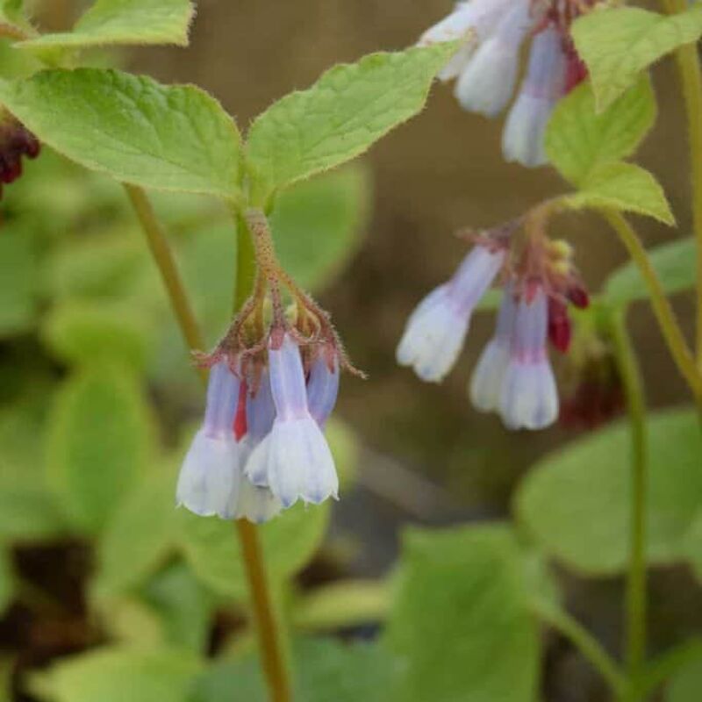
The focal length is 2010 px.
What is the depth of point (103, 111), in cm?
18.8
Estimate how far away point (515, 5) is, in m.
0.21
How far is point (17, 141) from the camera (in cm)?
20.1
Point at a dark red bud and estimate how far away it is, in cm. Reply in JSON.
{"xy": [241, 413], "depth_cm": 19.3}
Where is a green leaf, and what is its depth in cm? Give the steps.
Position in the image: (341, 115)
Edge pixels: (250, 168), (454, 48)
Size in pixels = √((454 − 250)² + (168 − 48)²) = 237 px
True size ≈ 2.2 cm
Distance from the camera = focal length × true size / size in pixels = 2010 × 2.2 / 237 = 18.7 cm
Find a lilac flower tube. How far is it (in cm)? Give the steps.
Position in the image: (293, 437)
Edge pixels: (284, 335), (298, 498)
Size in pixels = √((298 − 284)² + (498 − 335)²) = 164 px
True size ≈ 1.5 cm
Distance from the camera = focal length × true size / size in pixels = 2010 × 1.5 / 164 = 18.4 cm
